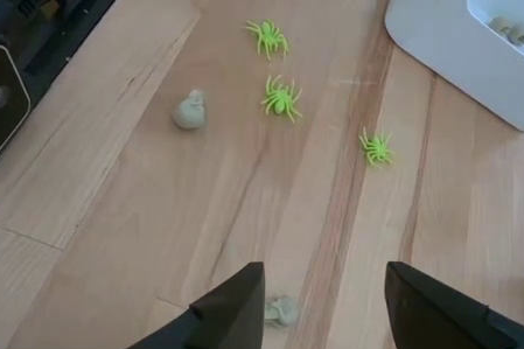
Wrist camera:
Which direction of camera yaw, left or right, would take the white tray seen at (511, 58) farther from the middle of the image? left
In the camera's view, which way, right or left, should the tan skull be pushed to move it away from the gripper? left
